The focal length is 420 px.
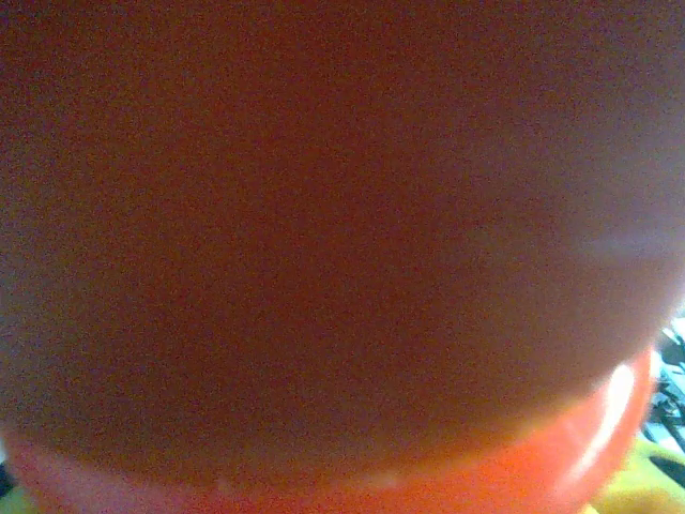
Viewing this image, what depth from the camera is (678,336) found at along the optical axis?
452mm
